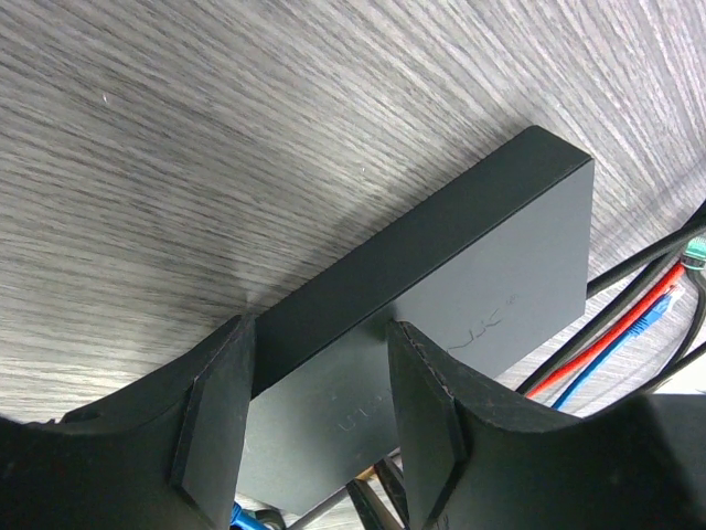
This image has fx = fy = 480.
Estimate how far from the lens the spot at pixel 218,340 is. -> 4.5 inches.
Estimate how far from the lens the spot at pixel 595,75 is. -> 6.4 inches.
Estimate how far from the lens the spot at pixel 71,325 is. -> 4.8 inches.
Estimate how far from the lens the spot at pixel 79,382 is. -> 5.4 inches.
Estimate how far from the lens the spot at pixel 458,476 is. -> 2.8 inches.
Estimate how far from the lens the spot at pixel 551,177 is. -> 5.7 inches.
